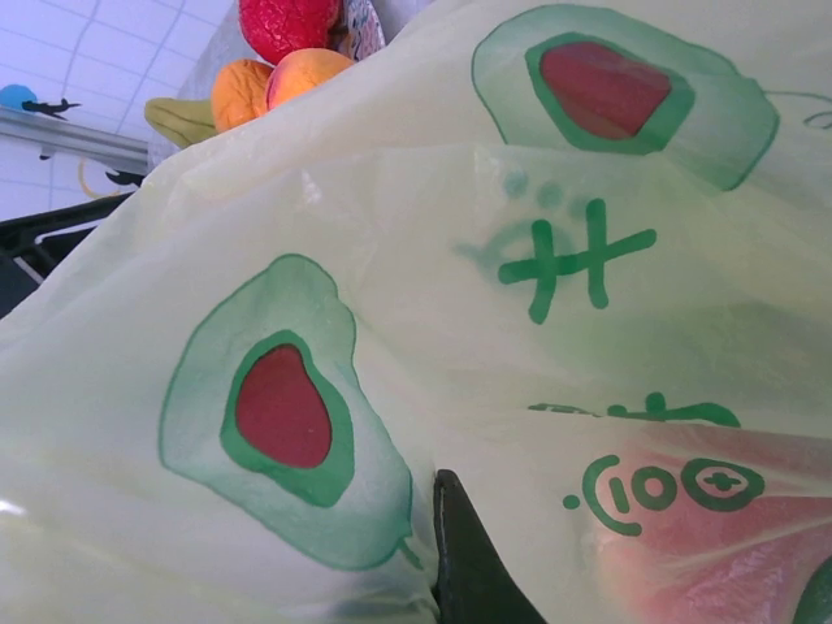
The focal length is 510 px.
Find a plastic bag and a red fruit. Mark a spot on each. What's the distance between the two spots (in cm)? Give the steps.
Plastic bag: at (573, 315), depth ~ 15.7 cm
Red fruit: at (278, 26), depth ~ 31.1 cm
Offset across the image ~ 22.3 cm
Depth offset = 31.1 - 15.7 = 15.4 cm
Distance = sqrt(offset across the image**2 + depth offset**2) = sqrt(22.3**2 + 15.4**2) = 27.1 cm
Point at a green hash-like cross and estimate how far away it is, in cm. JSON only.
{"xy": [544, 267], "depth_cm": 15.7}
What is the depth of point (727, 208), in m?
0.14
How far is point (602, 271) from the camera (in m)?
0.15
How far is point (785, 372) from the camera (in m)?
0.14
